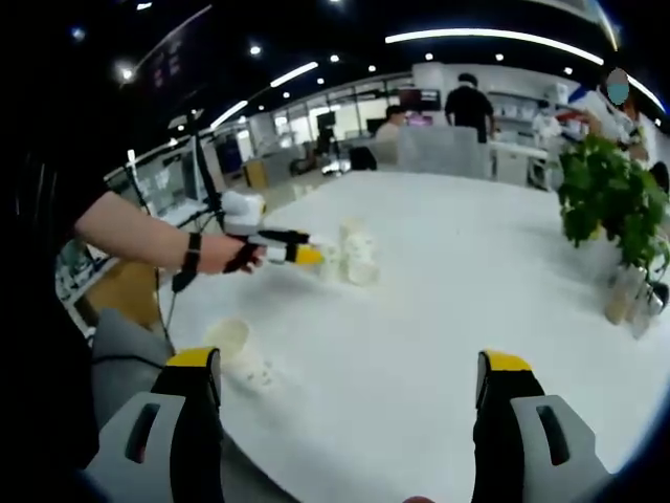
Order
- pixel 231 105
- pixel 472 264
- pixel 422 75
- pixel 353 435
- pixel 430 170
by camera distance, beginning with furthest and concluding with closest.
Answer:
pixel 231 105 > pixel 422 75 > pixel 430 170 > pixel 472 264 > pixel 353 435

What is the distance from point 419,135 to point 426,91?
2056 mm

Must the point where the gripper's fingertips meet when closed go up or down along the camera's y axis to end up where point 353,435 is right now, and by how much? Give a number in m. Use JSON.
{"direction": "down", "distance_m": 0.146}

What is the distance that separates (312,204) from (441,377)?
766 mm

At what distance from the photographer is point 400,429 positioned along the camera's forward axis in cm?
18.6

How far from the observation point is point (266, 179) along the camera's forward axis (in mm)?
4952

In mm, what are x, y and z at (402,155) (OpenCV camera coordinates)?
(302, -539, 1092)

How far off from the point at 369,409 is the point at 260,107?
6281 mm

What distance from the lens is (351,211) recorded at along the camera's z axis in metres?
0.737

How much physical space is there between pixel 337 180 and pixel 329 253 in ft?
2.722

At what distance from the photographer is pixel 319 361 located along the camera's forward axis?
28.6 centimetres

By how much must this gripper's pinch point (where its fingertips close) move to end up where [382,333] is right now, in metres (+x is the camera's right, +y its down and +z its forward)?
(0.041, 0.060, 0.182)

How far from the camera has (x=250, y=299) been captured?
1.390 feet

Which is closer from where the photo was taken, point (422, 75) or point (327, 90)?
point (422, 75)

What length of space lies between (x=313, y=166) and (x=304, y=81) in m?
2.315

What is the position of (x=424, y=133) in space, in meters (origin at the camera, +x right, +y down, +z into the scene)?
(0.401, -0.628, 0.974)

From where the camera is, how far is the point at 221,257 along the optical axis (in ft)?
1.075

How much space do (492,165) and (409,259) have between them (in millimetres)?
2556

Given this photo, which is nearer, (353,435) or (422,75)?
(353,435)

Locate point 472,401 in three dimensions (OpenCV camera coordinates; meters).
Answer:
(0.149, 0.174, 0.189)

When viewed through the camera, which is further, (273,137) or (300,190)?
(273,137)

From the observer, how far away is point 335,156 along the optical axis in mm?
5077

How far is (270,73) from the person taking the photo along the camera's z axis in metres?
3.293

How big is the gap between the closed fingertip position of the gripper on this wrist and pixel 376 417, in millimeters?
153

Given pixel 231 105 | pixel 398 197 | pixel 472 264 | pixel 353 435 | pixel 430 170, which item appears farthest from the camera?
pixel 231 105

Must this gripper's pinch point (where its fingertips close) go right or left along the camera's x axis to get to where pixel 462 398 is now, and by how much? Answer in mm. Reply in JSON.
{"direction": "right", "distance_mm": 126}

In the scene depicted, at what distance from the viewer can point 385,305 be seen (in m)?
0.358
